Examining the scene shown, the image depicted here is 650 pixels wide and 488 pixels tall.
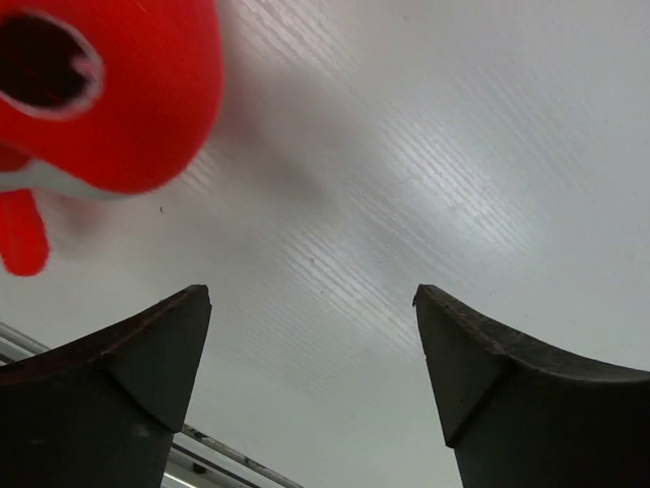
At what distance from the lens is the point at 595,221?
0.740 feet

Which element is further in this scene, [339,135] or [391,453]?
[391,453]

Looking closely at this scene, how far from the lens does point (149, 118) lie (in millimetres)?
130

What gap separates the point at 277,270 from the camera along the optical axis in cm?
21.6

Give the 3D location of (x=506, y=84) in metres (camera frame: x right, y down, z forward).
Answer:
(0.087, -0.080, 0.191)

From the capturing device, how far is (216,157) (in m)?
0.190

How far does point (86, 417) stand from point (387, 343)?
0.189 meters

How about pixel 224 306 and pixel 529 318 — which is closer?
pixel 224 306

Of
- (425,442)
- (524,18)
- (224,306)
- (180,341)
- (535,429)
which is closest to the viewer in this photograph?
(535,429)

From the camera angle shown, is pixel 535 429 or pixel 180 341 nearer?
pixel 535 429

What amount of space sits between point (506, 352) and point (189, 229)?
16.4 cm

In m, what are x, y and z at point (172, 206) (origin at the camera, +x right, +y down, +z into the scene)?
(-0.077, -0.021, 0.197)

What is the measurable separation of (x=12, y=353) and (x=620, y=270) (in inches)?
14.10

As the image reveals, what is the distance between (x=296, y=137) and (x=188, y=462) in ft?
0.740

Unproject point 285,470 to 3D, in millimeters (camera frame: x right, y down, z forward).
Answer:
(-29, 153, 275)

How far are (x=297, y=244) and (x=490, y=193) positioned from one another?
10.7 centimetres

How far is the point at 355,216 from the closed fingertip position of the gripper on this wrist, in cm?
7.1

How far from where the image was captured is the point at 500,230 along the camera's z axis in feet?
0.725

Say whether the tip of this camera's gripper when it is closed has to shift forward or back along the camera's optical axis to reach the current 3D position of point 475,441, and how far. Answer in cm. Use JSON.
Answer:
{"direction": "back", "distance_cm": 5.9}

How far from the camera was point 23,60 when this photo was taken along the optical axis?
11.1 cm

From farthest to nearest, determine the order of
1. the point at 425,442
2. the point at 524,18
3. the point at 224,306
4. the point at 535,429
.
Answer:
the point at 425,442, the point at 224,306, the point at 524,18, the point at 535,429

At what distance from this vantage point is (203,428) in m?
0.253

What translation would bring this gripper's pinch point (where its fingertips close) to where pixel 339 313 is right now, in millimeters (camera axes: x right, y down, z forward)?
(13, 21, 81)

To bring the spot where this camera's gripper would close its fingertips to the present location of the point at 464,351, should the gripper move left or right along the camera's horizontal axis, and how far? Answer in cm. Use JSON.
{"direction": "right", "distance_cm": 3.9}

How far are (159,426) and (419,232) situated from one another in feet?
0.515

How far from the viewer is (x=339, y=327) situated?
23.4cm

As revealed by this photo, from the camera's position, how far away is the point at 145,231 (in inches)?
7.89
